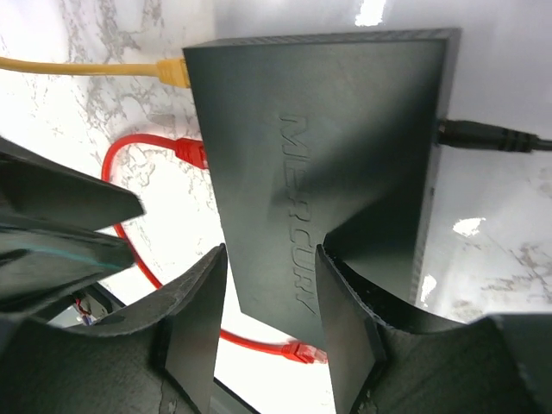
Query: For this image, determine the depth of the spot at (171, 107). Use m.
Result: 0.196
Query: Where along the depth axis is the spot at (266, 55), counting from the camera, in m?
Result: 0.117
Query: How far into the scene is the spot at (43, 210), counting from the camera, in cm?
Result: 15.6
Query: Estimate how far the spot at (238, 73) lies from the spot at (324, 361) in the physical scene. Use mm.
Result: 201
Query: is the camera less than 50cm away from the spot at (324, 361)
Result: Yes
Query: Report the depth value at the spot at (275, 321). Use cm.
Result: 20.3
